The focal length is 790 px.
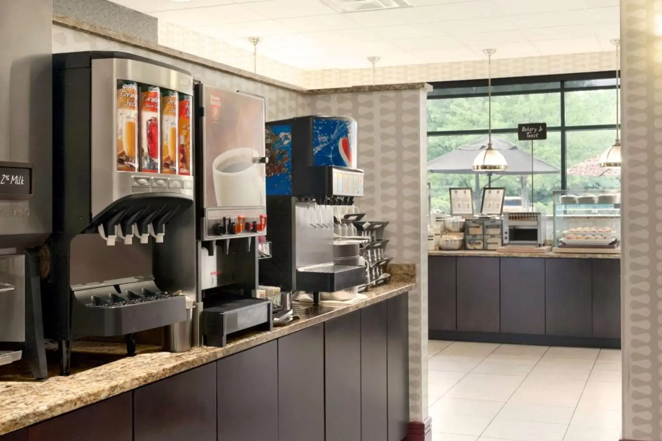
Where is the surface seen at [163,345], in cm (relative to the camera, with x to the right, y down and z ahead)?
(-52, 39, 249)

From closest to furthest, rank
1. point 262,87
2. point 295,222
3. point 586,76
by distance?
point 295,222 < point 262,87 < point 586,76

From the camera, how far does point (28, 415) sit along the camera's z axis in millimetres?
1773

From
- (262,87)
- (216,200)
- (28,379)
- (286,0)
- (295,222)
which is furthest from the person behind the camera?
(286,0)

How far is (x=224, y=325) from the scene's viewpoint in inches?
100

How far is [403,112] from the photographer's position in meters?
4.45

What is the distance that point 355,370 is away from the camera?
12.1ft

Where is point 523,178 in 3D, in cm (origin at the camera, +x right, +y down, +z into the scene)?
(247, -53, 1014)

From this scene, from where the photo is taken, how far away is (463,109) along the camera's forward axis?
10293mm

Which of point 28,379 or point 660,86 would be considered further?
point 660,86

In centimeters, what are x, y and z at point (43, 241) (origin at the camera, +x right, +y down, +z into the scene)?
(-76, 5, 211)

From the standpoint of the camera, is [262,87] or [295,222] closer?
[295,222]

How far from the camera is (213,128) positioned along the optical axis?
2.58 meters

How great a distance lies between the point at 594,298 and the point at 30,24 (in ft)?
21.3

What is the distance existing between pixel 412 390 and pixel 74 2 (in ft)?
13.1

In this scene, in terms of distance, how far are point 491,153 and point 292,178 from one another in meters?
5.47

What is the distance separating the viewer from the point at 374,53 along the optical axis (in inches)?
352

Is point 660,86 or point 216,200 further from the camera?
point 660,86

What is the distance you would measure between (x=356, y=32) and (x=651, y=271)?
438 cm

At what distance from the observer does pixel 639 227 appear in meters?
4.22

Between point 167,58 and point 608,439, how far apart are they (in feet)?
11.0

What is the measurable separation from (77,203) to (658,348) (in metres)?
3.28

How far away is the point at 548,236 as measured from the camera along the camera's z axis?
332 inches
